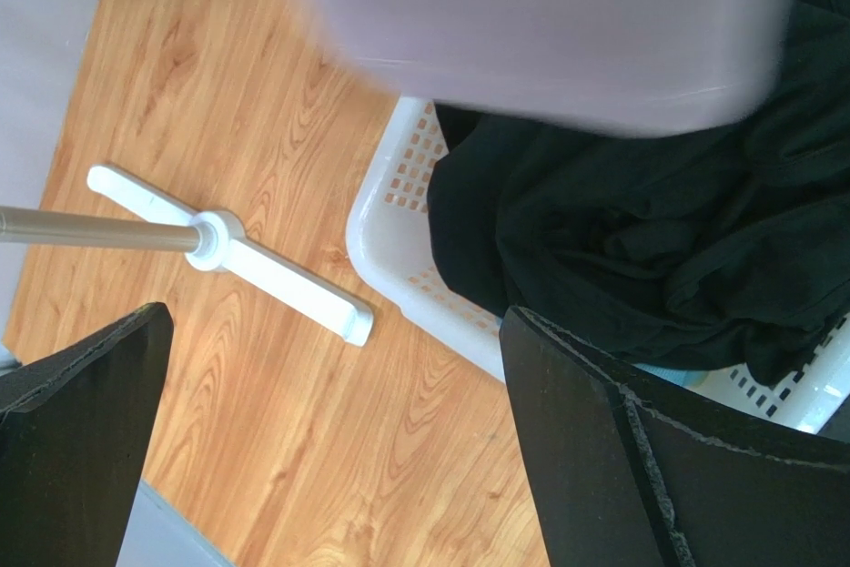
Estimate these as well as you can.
(1) I need the black garment at pixel [692, 243] lined up with the gripper without moving the gripper. Should I move it left or right, as it appears in the image?
Solution: Left
(2) With the white basket at pixel [389, 243] as reference, answer right or left: where is the black garment at pixel [692, 243] in the image?
Solution: Right
